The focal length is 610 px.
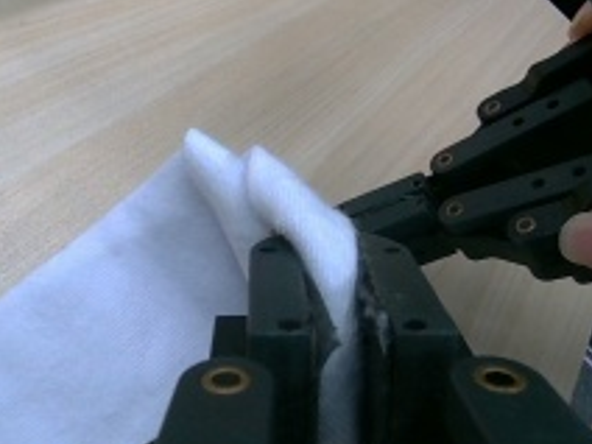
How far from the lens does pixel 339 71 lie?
10.72 inches

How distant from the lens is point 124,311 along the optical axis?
0.546 feet

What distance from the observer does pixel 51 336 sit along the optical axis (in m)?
0.153

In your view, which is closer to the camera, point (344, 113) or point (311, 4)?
point (344, 113)

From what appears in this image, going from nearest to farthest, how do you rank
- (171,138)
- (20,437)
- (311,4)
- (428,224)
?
(20,437)
(428,224)
(171,138)
(311,4)

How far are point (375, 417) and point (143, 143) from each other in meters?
0.142

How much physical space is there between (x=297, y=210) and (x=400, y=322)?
0.128 feet

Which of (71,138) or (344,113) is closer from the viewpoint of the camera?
(71,138)

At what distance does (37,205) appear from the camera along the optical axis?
0.171 metres

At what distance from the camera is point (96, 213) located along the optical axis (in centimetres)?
17.9

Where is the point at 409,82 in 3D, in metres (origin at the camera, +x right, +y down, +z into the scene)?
(0.054, -0.067, 0.295)

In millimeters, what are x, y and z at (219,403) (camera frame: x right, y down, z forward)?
(-8, 20, 66)

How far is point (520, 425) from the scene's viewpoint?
62mm

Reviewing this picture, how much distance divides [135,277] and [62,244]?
0.022 m

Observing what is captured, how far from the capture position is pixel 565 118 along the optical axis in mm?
171

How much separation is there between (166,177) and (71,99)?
4.1 cm

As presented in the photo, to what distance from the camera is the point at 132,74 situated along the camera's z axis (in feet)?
0.698

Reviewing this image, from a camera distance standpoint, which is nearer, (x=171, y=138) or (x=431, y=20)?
(x=171, y=138)

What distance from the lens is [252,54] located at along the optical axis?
0.817 feet

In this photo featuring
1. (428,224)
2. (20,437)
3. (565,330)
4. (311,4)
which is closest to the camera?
(20,437)

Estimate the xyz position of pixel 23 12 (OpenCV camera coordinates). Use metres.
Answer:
(-0.091, -0.070, 0.202)

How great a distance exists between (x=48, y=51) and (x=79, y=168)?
0.151 feet

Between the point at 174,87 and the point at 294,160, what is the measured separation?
0.051 metres
